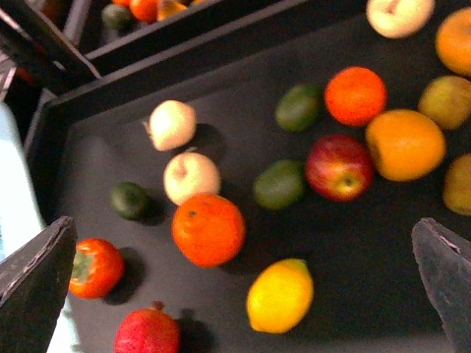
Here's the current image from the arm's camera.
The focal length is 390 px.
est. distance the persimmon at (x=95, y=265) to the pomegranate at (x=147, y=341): 0.154 meters
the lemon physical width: 0.074 meters
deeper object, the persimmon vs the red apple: The persimmon
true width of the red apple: 0.080 meters
